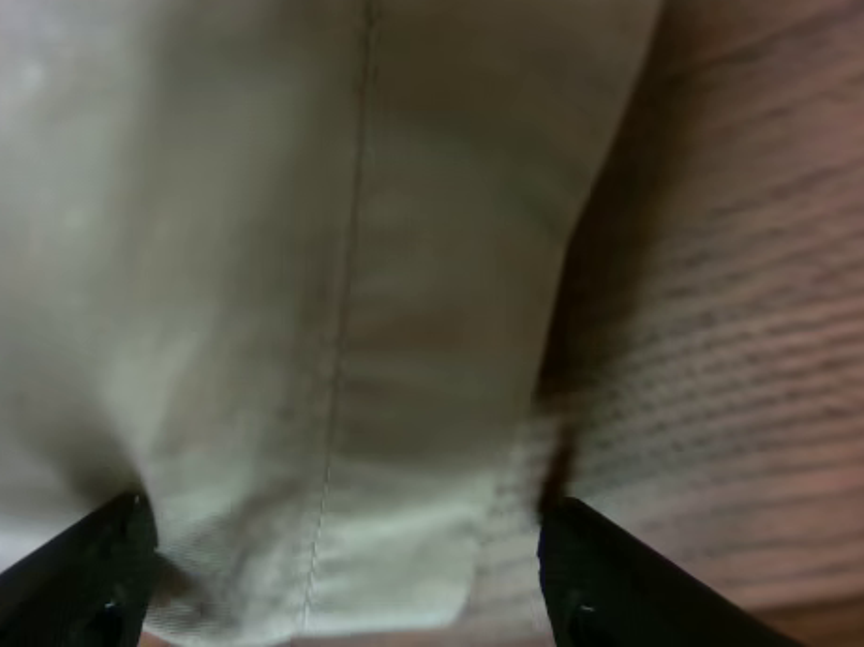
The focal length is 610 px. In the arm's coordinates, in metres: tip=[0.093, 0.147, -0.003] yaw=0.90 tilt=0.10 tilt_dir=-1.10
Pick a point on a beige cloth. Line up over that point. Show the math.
Beige cloth: at (165, 205)
Where the gripper would land: (345, 511)
Error right in the picture ≈ -0.023 m
Error up in the picture ≈ 0.050 m
Picture right, in the arm's axes = (cos(yaw), sin(yaw)) = (cos(0.90), sin(0.90)) = (0.622, 0.783)
Picture up, in the arm's axes = (-sin(yaw), cos(yaw)) = (-0.783, 0.622)
Move = error right × picture right + error up × picture up = -0.023 × (0.622, 0.783) + 0.050 × (-0.783, 0.622) = (-0.053, 0.013) m
New position = tip + move = (0.093, 0.147) + (-0.053, 0.013) = (0.040, 0.160) m
Distance to move = √((-0.053)² + 0.013²) = 0.055 m
Lined up already (within 0.02 m)? 0.055 ≥ 0.02, so no
